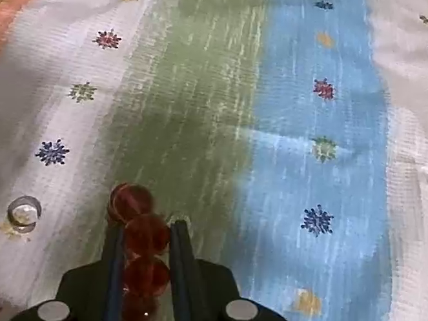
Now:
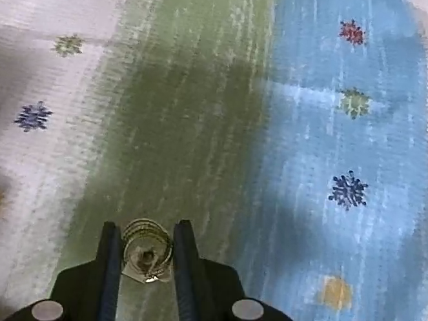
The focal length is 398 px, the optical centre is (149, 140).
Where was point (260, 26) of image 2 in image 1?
[246, 82]
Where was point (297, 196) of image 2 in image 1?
[276, 224]
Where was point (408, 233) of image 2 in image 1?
[368, 256]
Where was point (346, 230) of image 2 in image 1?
[316, 253]
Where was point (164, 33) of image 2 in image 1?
[164, 86]
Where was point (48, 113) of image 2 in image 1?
[65, 151]
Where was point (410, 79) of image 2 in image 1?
[372, 130]
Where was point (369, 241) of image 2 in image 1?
[335, 262]
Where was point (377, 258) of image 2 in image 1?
[342, 275]
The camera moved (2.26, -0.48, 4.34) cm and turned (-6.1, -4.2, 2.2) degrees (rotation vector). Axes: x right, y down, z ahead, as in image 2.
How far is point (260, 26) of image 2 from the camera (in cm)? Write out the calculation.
In image 1: (246, 82)
Lens distortion: too large to triangulate
Depth by eye ≈ 25.8 cm
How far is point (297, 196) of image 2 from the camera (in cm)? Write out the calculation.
In image 1: (276, 224)
Lens distortion: too large to triangulate
Depth by eye ≈ 20.4 cm
